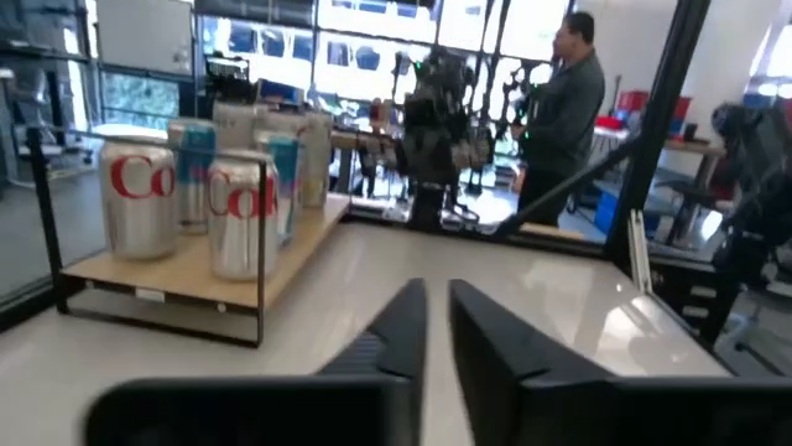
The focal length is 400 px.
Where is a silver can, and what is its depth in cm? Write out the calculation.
Position in the image: (191, 131)
Opposite edges: (191, 119), (191, 233)
Size in pixels = 233 - 119 = 114 px
Real size ≈ 13.6 cm
Distance = focal length × real size / size in pixels = 400 × 13.6 / 114 = 47.7 cm
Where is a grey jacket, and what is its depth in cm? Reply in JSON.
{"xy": [576, 94], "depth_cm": 175.1}
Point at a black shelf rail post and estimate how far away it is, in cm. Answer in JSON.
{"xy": [670, 60], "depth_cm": 65.7}
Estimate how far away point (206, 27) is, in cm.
372.5
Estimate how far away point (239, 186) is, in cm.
36.4
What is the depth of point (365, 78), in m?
3.711
